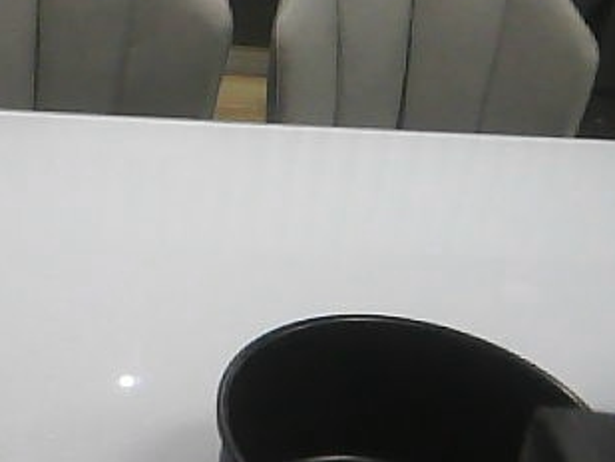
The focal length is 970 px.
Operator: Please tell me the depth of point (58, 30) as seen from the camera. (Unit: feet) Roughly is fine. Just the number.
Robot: 4
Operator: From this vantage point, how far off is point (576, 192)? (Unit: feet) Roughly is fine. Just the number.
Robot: 3
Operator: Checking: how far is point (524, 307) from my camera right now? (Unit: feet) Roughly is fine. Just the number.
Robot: 2
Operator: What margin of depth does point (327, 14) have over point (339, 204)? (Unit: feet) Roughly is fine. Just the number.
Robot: 2
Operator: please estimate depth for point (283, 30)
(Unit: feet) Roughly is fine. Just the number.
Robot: 4
